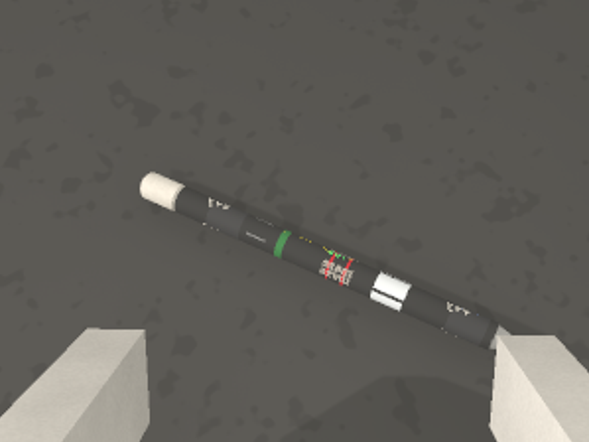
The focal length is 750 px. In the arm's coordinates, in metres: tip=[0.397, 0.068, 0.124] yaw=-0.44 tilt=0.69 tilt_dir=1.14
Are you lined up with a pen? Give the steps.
Pen: at (324, 261)
Where the gripper would land if lowered straight down: (320, 409)
Gap right in the picture ≈ 0.000 m
Gap up in the picture ≈ 0.040 m
Picture right, in the arm's axes = (cos(yaw), sin(yaw)) = (cos(-0.44), sin(-0.44)) = (0.905, -0.426)
Picture up, in the arm's axes = (-sin(yaw), cos(yaw)) = (0.426, 0.905)
Move = gap right × picture right + gap up × picture up = 0.000 × (0.905, -0.426) + 0.040 × (0.426, 0.905) = (0.017, 0.036) m
Goal = tip + move = (0.397, 0.068) + (0.017, 0.036) = (0.414, 0.104) m
Distance to move = √(0.017² + 0.036²) = 0.040 m
Lined up (within 0.02 m)? 0.040 ≥ 0.02, so no
